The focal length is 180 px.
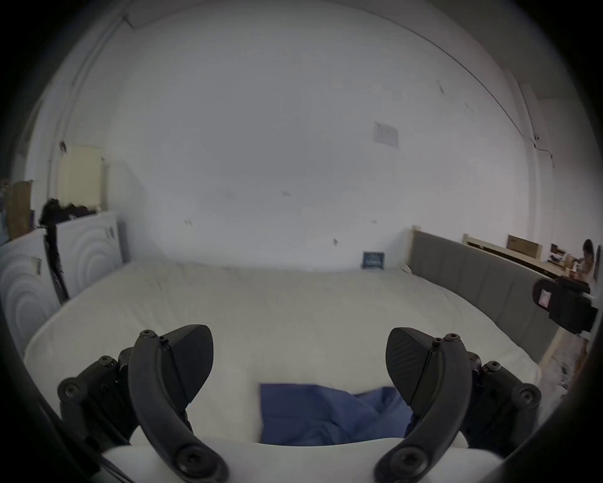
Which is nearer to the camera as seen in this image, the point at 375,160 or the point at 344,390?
the point at 344,390

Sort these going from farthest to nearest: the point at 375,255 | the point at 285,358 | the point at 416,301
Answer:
the point at 375,255 > the point at 416,301 > the point at 285,358

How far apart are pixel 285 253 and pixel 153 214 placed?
0.990m

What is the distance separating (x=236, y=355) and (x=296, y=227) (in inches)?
32.47

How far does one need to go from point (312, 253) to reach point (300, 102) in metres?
1.010

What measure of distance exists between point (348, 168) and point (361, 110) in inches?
18.27

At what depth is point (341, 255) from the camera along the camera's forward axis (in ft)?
3.927

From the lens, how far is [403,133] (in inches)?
41.81

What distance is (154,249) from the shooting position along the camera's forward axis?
1.016 meters

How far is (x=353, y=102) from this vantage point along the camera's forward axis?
96.8cm

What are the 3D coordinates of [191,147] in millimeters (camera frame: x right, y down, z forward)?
(-717, -613, 911)

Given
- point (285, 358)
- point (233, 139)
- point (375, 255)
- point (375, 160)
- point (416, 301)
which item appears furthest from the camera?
point (375, 255)

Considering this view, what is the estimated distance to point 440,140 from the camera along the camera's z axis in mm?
1104

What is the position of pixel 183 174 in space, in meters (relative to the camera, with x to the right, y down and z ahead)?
(-0.765, -0.439, 0.946)

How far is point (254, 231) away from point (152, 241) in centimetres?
79.3

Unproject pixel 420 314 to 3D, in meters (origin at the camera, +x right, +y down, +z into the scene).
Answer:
(0.514, 0.312, 0.625)

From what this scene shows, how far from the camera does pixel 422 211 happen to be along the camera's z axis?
121.8 centimetres

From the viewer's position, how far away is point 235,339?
481 millimetres

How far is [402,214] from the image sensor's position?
3.931 ft

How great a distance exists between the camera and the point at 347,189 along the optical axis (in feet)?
3.634

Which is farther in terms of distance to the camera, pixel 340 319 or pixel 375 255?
pixel 375 255

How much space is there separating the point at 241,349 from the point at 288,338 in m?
0.151

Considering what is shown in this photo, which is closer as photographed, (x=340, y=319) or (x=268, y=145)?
(x=340, y=319)
